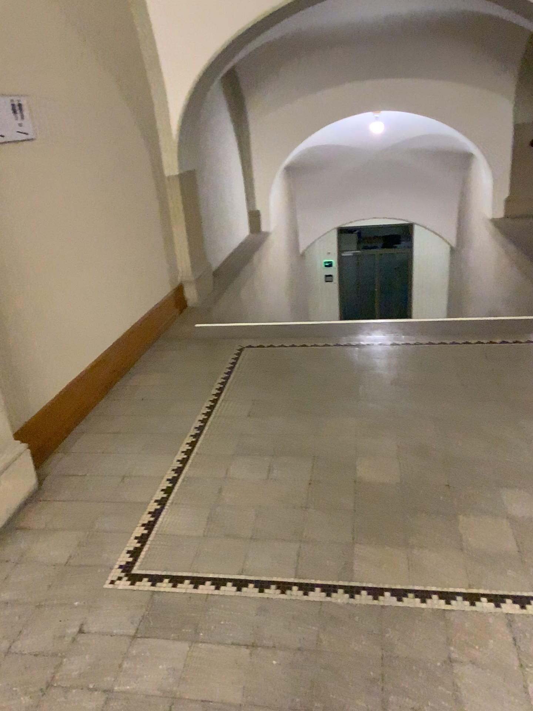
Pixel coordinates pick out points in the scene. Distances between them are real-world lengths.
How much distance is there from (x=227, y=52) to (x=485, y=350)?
3004 millimetres

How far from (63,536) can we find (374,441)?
150 centimetres

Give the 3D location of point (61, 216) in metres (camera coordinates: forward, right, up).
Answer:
(3.30, -1.15, 0.73)

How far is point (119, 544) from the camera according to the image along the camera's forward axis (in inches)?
93.5

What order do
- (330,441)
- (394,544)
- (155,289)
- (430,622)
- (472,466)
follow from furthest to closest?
(155,289), (330,441), (472,466), (394,544), (430,622)

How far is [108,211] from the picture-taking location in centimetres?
390

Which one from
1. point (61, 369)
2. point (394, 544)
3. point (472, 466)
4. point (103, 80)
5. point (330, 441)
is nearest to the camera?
point (394, 544)

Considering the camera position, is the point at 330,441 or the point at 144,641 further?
the point at 330,441

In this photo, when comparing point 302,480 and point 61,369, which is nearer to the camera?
point 302,480

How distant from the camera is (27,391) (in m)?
2.97

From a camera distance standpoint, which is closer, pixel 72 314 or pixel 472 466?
pixel 472 466

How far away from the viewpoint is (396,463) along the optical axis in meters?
2.73

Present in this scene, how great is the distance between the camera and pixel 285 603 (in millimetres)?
2016

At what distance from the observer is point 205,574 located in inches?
85.3

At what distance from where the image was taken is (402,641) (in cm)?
184

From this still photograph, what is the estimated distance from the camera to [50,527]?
2498 millimetres

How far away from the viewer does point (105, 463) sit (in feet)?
9.64

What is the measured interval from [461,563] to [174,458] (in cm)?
144

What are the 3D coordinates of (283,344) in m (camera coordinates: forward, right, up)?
(4.30, 0.13, 0.02)

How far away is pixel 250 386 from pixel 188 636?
6.17 ft

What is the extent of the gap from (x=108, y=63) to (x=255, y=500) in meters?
3.05

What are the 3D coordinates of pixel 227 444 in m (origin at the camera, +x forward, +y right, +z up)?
(3.04, -0.19, -0.50)

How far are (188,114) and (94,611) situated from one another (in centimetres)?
401
